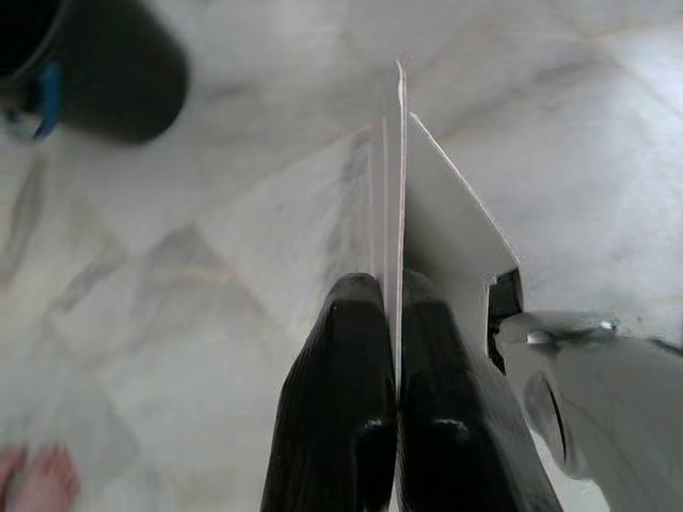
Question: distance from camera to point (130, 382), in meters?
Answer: About 0.769 meters.

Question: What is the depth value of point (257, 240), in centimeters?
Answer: Maybe 69.7 centimeters.

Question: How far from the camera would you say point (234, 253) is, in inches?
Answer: It's roughly 27.9 inches from the lens.

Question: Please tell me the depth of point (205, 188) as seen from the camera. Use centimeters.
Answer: Close to 74.7 centimeters.

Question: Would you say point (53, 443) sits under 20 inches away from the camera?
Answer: no

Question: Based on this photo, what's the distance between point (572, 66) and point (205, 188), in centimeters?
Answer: Just about 59.5 centimeters.

